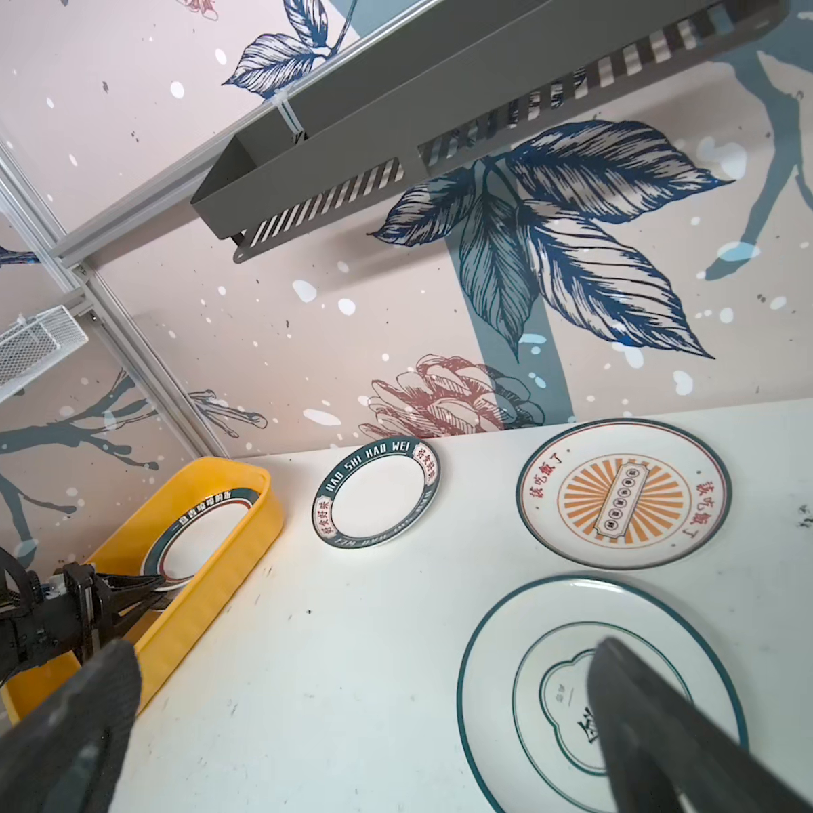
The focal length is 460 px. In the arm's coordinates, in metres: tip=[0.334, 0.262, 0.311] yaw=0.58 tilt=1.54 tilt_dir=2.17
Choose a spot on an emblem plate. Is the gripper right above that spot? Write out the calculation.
Emblem plate: at (525, 669)
Where the gripper would land: below the picture
Error right in the picture ≈ 0.009 m
Error up in the picture ≈ 0.164 m
Picture right, in the arm's axes = (cos(yaw), sin(yaw)) = (cos(0.58), sin(0.58)) = (0.836, 0.548)
Picture up, in the arm's axes = (-sin(yaw), cos(yaw)) = (-0.548, 0.836)
Move = error right · picture right + error up · picture up = 0.009 · (0.836, 0.548) + 0.164 · (-0.548, 0.836) = (-0.082, 0.142) m
Goal = tip + move = (0.334, 0.262) + (-0.082, 0.142) = (0.252, 0.404) m
Length of the move = √((-0.082)² + 0.142²) = 0.164 m
Lined up (within 0.02 m)? 0.164 ≥ 0.02, so no
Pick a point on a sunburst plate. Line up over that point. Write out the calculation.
Sunburst plate: at (627, 494)
Where the gripper would land: below the picture
Error right in the picture ≈ 0.150 m
Error up in the picture ≈ 0.283 m
Picture right, in the arm's axes = (cos(yaw), sin(yaw)) = (cos(0.58), sin(0.58)) = (0.836, 0.548)
Picture up, in the arm's axes = (-sin(yaw), cos(yaw)) = (-0.548, 0.836)
Move = error right · picture right + error up · picture up = 0.150 · (0.836, 0.548) + 0.283 · (-0.548, 0.836) = (-0.030, 0.319) m
Goal = tip + move = (0.334, 0.262) + (-0.030, 0.319) = (0.304, 0.581) m
Length of the move = √((-0.030)² + 0.319²) = 0.320 m
Lined up before the move (within 0.02 m)? 0.320 ≥ 0.02, so no
